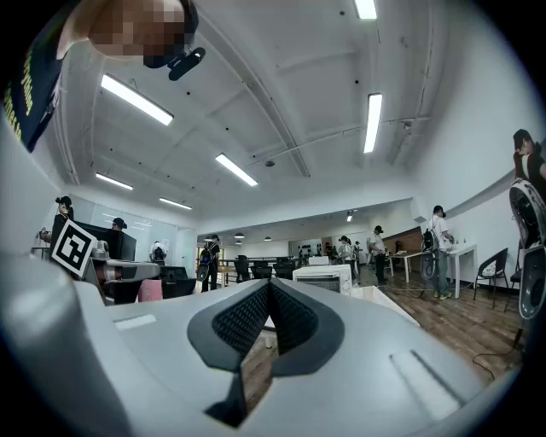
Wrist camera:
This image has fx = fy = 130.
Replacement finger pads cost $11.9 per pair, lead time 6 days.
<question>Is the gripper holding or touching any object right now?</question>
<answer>No, there's nothing visible between the fingers.</answer>
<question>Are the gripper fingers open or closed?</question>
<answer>Closed or nearly closed, tips together</answer>
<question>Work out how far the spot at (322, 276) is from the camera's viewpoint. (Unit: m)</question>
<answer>0.82</answer>
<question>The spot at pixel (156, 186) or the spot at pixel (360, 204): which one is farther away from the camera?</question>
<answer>spot at pixel (156, 186)</answer>
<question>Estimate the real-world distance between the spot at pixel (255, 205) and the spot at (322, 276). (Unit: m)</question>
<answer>3.85</answer>
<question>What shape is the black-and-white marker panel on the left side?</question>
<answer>It's a flat square, tilted at an angle.</answer>
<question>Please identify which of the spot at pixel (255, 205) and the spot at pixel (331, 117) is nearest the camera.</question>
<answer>spot at pixel (331, 117)</answer>
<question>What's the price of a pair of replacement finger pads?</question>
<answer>$11.9 per pair</answer>
